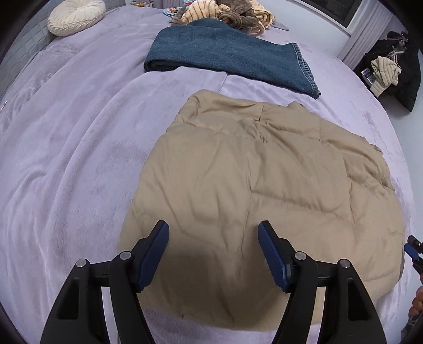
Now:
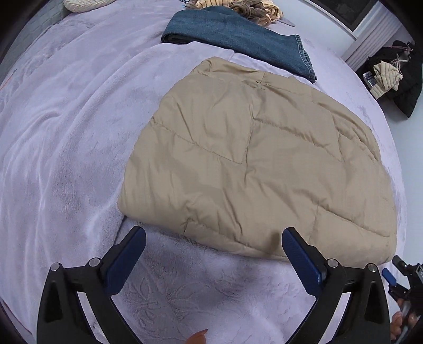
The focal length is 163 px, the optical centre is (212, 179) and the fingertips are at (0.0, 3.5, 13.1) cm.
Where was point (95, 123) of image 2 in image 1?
[78, 194]
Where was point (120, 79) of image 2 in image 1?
[98, 133]
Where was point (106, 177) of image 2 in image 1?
[101, 256]
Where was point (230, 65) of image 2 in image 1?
[222, 101]
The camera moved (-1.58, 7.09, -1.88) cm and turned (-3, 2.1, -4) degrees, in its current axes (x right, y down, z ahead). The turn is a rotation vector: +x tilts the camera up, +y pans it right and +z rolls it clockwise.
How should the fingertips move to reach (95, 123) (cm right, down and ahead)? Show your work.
Same point in image 1: (78, 194)
Lens distortion: too large to triangulate
Depth ~ 15.9 cm
Right of the camera ~ -15.1 cm
Down from the camera ~ -7.3 cm
Offset = (right, down, depth) - fingertips = (-15.1, -7.3, 15.9) - (0.0, 3.5, 13.1) = (-15.1, -10.8, 2.8) cm
Would the fingertips close on that exact spot? no
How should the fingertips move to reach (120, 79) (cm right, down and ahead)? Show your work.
Same point in image 1: (98, 133)
Lens distortion: too large to triangulate
Depth ~ 18.8 cm
Right of the camera ~ -14.4 cm
Down from the camera ~ -15.7 cm
Offset = (right, down, depth) - fingertips = (-14.4, -15.7, 18.8) - (0.0, 3.5, 13.1) = (-14.4, -19.2, 5.7) cm
Would the fingertips close on that exact spot? no
